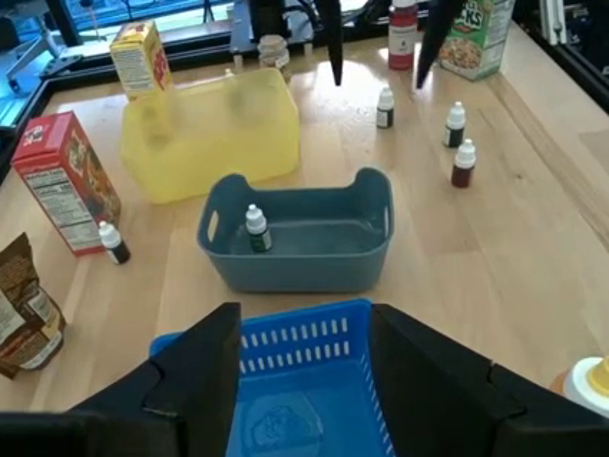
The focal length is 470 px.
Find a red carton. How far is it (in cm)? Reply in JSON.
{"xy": [53, 161], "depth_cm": 39.0}
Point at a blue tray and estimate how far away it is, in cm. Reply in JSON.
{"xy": [308, 440], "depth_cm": 30.8}
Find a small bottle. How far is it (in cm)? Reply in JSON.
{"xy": [118, 251], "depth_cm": 44.4}
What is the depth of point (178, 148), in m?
0.47
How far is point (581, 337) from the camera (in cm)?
32.8
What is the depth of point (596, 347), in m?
0.32
